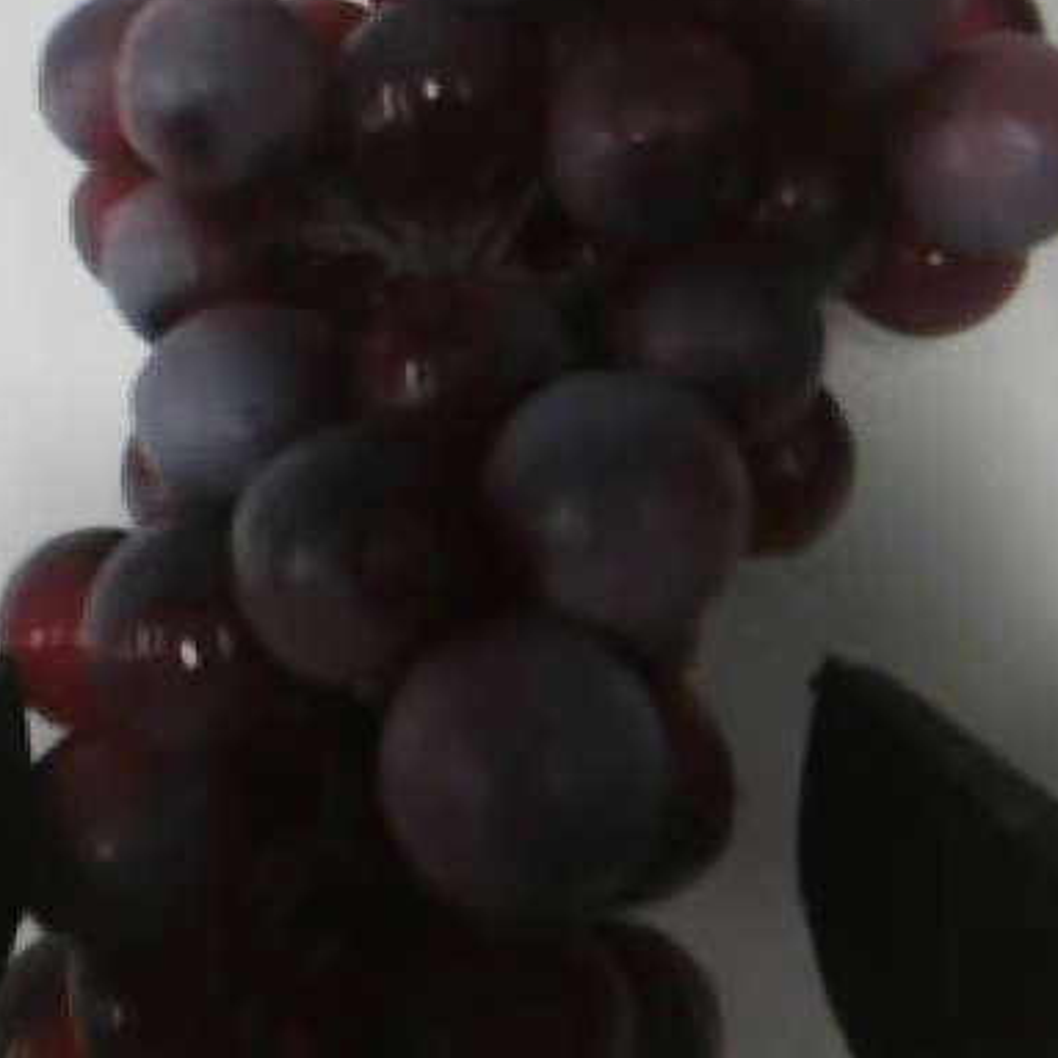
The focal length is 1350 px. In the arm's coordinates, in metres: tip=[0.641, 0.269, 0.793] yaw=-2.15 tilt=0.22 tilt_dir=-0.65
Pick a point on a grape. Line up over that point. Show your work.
Grape: pixel (581, 191)
Where the gripper would land: (417, 769)
Error right in the image ~ 0.012 m
Error up in the image ~ 0.051 m
Image right, in the arm's axes = (cos(yaw), sin(yaw)) = (cos(-2.15), sin(-2.15)) = (-0.547, -0.837)
Image up, in the arm's axes = (-sin(yaw), cos(yaw)) = (0.837, -0.547)
Move = error right * image right + error up * image up = 0.012 * (-0.547, -0.837) + 0.051 * (0.837, -0.547) = (0.036, -0.038) m
Target = tip + move = (0.641, 0.269) + (0.036, -0.038) = (0.677, 0.231) m
Distance to move = sqrt(0.036**2 + (-0.038)**2) = 0.052 m
Lined up to begin with (within 0.02 m)? 0.052 >= 0.02, so no
